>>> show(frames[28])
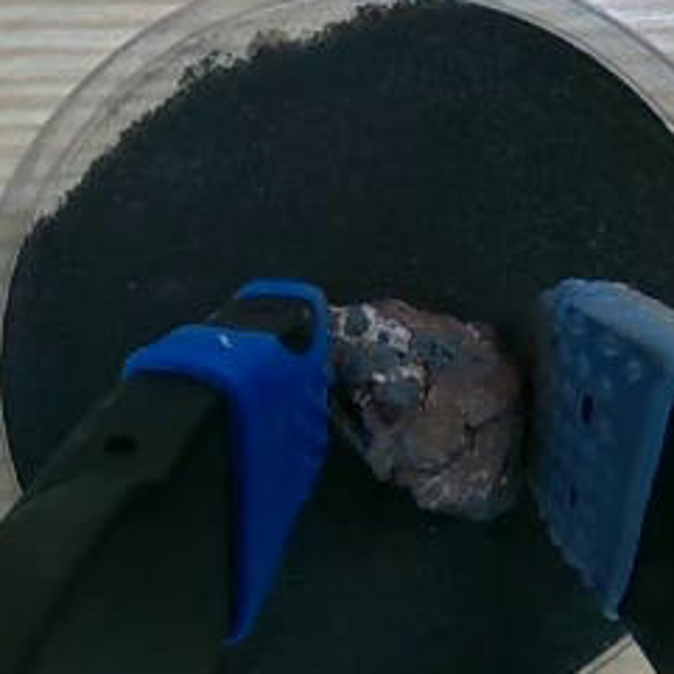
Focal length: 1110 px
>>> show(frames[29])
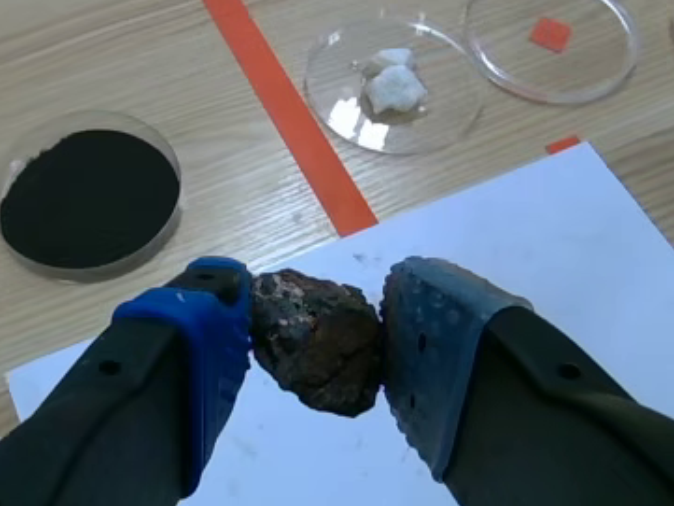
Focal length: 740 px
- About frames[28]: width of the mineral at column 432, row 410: 0.9 inches
